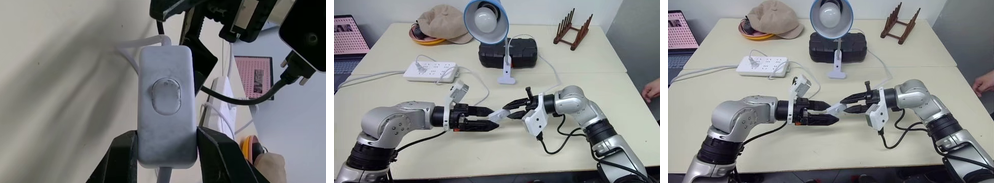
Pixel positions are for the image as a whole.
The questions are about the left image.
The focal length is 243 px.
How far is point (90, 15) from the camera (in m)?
0.211
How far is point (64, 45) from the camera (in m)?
0.182
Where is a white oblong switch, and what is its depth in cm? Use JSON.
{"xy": [165, 108], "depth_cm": 9.6}
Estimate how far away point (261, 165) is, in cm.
53.2
